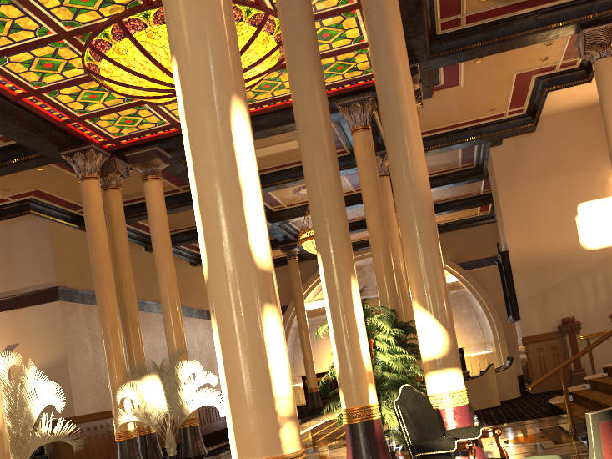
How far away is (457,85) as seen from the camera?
46.3ft

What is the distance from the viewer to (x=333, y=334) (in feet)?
22.4

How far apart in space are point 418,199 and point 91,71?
5.90 m

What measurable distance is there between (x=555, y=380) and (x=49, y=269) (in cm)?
1197

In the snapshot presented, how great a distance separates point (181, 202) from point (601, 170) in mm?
9896

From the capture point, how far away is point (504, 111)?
16.1 metres

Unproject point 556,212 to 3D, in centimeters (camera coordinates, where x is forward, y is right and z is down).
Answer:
(1696, 583, -37)

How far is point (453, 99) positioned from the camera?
14.8m

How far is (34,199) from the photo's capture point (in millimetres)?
16324

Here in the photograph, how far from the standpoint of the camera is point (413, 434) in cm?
494

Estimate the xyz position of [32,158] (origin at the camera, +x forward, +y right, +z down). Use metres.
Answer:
(13.18, -4.83, -1.20)

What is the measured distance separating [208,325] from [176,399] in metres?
14.0

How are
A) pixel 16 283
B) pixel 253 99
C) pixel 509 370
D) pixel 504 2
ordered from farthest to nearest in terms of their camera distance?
pixel 16 283, pixel 509 370, pixel 253 99, pixel 504 2

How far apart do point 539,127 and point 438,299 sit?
11.9 m

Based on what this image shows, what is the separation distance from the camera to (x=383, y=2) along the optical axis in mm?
7216

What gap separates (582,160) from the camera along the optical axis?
55.9 feet

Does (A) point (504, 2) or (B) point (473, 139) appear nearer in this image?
(A) point (504, 2)

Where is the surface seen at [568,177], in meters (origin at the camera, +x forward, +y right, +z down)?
(17.05, 6.08, -1.18)

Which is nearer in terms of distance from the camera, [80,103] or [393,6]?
[393,6]

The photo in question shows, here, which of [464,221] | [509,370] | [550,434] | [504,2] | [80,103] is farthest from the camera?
[464,221]

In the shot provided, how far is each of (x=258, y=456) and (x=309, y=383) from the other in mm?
21011

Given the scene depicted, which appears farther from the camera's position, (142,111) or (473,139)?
(473,139)

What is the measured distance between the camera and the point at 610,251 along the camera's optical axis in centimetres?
1656
